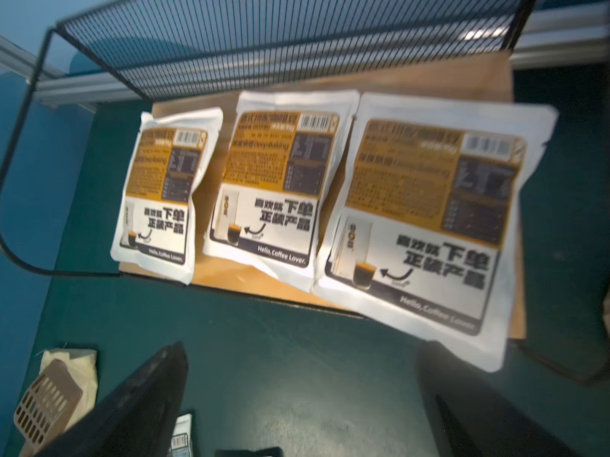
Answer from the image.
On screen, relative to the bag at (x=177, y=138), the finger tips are lower.
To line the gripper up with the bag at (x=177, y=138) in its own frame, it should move 0.092 m to the left and 0.052 m up.
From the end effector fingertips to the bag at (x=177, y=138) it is 0.175 m.
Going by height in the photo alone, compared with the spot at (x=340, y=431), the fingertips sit higher.
